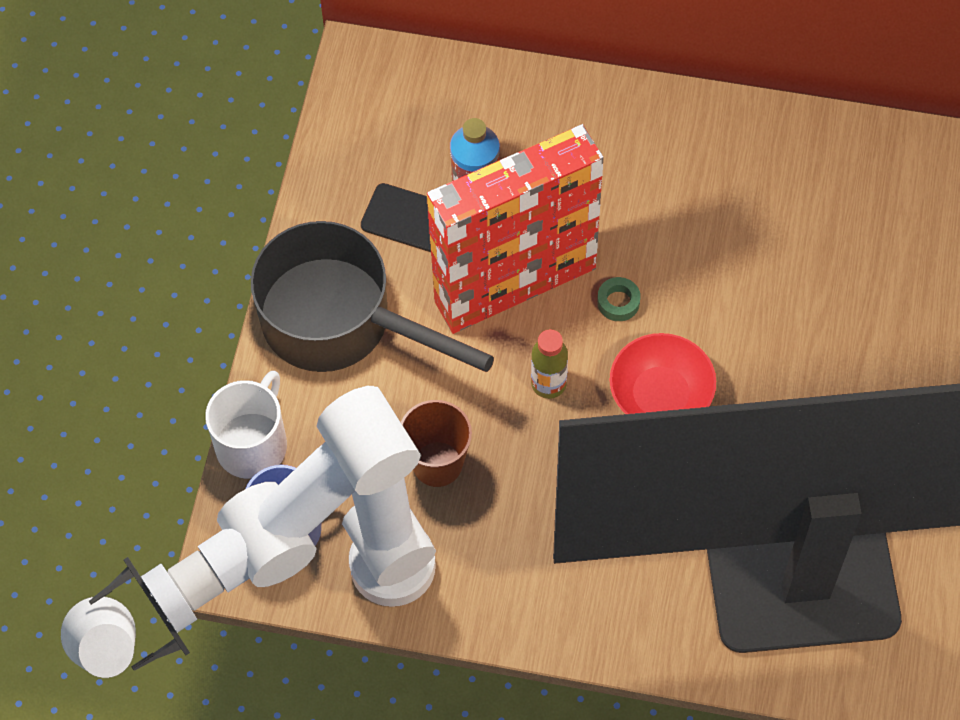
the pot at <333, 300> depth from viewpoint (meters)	2.85
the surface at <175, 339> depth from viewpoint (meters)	3.83
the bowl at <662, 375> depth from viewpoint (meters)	2.80
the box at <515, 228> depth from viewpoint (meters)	2.67
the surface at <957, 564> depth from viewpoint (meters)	2.68
